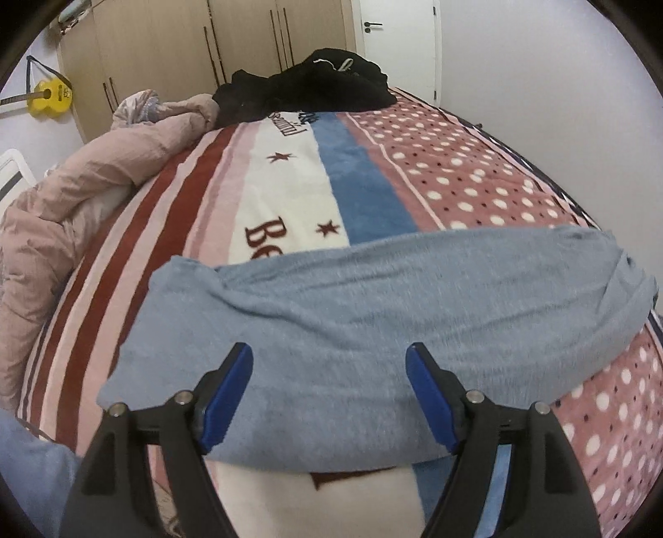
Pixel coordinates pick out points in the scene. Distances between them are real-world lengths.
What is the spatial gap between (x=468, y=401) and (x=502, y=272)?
0.18 m

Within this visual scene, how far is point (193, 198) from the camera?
38.6 cm

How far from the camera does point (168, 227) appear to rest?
345 mm

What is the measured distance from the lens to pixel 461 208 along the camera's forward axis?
0.28m

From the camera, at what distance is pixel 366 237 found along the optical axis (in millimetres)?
263

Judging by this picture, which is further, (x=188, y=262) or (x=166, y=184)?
(x=166, y=184)

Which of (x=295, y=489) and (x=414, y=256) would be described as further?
(x=414, y=256)

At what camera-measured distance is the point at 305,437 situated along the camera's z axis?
0.468ft

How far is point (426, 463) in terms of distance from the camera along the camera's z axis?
4.96 inches

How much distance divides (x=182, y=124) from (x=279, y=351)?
771 millimetres

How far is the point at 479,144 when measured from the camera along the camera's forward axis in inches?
16.02

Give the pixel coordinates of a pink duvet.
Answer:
(83, 195)

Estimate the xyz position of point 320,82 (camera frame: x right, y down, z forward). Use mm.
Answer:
(-25, -542, 546)

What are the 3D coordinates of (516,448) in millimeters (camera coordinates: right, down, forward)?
(64, 58, 54)

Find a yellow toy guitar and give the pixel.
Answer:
(50, 97)

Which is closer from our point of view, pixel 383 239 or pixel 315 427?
pixel 315 427

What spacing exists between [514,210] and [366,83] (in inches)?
22.65

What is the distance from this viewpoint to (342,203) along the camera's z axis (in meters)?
0.30

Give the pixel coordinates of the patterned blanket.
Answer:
(290, 186)

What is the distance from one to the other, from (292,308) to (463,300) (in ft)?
0.47
